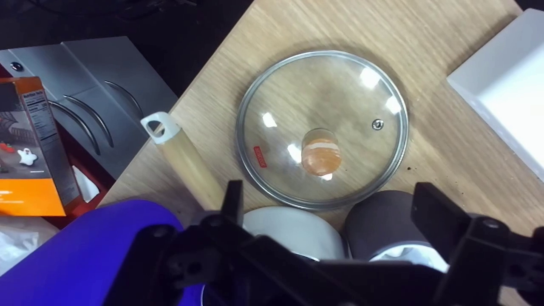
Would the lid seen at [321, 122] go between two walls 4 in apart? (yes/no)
no
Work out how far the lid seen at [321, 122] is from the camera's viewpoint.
32.8 cm
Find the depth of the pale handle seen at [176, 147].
25.3 cm
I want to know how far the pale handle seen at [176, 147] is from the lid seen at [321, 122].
15.2 cm
